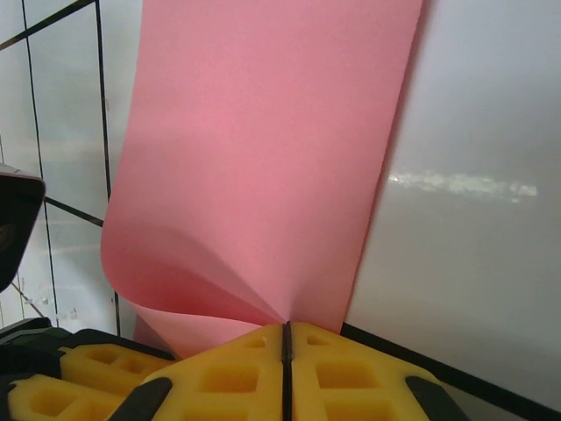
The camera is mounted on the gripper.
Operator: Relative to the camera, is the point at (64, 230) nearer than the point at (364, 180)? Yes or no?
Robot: no
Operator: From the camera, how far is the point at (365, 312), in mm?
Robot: 80 millimetres.
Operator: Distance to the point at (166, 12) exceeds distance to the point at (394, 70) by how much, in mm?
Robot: The point at (166, 12) is farther by 44 millimetres.
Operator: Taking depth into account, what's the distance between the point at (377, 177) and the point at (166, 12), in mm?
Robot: My estimate is 91 millimetres.
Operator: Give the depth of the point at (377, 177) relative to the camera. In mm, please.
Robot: 74 millimetres, roughly.
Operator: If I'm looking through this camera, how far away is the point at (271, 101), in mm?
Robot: 90 millimetres.
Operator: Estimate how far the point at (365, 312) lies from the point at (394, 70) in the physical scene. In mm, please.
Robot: It's about 52 millimetres.
